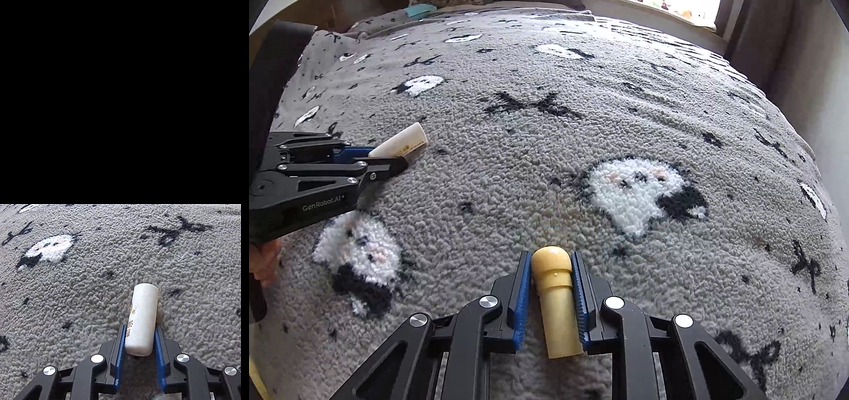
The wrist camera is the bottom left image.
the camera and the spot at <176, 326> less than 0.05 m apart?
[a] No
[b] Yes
a
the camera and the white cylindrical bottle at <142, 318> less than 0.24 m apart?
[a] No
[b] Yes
b
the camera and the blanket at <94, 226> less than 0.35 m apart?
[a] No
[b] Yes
b
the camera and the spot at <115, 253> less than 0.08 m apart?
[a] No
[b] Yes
a
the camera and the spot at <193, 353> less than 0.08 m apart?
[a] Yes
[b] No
b
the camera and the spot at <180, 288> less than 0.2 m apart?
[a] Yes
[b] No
a
